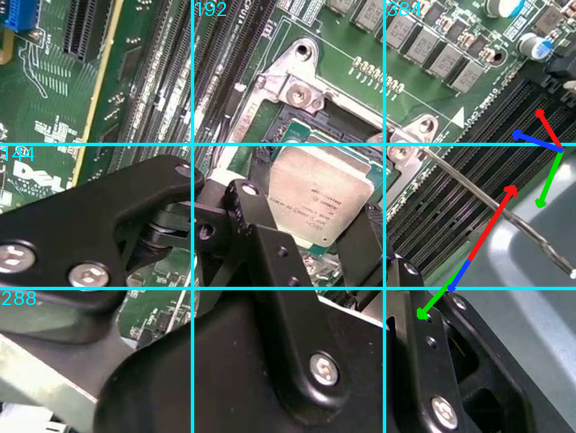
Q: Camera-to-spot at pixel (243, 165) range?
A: about 0.15 meters
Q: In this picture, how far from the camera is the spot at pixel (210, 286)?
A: about 0.10 meters
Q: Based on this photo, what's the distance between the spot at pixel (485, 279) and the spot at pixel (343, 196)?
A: about 0.08 meters
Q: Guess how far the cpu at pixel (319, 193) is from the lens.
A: about 0.14 meters
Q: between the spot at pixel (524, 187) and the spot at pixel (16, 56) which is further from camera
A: the spot at pixel (524, 187)
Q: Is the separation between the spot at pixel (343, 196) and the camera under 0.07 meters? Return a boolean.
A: false
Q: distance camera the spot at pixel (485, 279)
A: about 0.16 meters
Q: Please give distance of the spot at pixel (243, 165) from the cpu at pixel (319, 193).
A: about 0.03 meters
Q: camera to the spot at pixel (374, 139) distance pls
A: about 0.14 meters
